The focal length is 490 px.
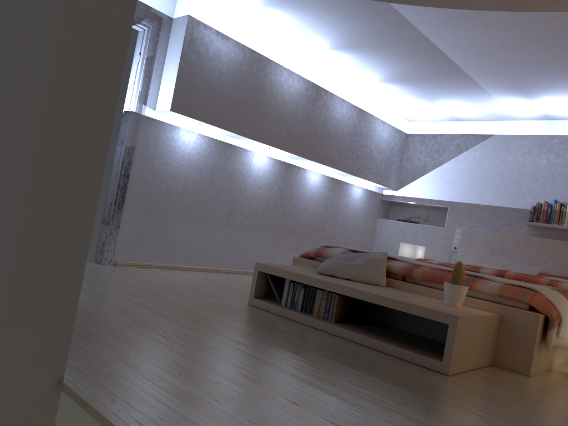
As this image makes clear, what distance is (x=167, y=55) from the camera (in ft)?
14.1

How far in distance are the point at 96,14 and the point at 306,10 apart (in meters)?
2.90

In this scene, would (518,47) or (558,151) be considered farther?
(558,151)

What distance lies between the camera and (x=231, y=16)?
14.7ft

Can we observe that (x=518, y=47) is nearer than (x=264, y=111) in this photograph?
Yes

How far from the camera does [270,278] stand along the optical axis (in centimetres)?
350

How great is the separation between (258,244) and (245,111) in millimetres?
1485

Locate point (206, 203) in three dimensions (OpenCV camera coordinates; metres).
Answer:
(-0.76, -0.09, 4.81)

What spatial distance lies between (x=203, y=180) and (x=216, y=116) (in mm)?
642

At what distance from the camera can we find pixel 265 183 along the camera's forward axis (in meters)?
5.37

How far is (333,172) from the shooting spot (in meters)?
6.23

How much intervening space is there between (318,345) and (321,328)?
0.42m

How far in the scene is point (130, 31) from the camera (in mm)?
1564

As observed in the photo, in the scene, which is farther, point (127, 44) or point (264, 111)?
point (264, 111)

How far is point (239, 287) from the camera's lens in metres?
4.29

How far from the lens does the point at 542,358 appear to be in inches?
117

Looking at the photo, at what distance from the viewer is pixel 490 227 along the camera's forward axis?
606 cm

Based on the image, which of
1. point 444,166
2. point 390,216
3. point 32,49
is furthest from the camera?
point 390,216

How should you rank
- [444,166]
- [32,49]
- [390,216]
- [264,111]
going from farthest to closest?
[390,216] → [444,166] → [264,111] → [32,49]

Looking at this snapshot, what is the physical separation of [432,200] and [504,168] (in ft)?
3.25

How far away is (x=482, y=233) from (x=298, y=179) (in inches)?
92.6

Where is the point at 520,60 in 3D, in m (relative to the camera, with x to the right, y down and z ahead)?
(2.05, -1.33, 4.28)

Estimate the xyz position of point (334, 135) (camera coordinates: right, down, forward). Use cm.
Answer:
(60, -92, 580)
